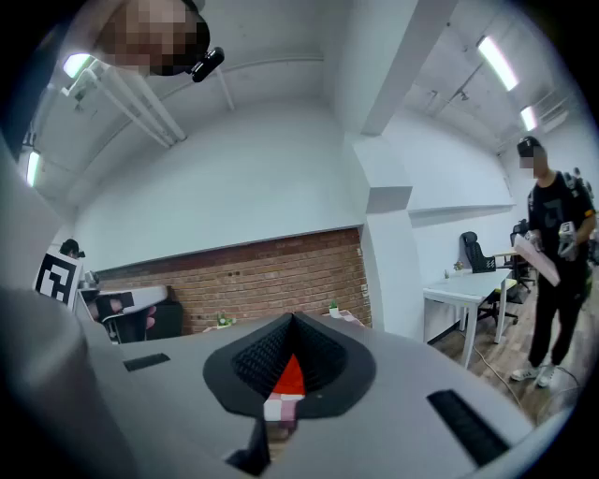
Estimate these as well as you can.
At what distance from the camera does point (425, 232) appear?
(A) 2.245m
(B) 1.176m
B
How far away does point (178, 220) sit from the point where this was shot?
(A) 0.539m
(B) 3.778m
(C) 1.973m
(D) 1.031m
D
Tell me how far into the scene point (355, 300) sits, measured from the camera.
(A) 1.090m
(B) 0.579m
A
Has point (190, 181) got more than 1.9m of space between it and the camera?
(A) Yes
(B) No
B
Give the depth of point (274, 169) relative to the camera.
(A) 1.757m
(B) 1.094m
B
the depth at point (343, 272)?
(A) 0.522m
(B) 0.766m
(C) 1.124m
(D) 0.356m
C
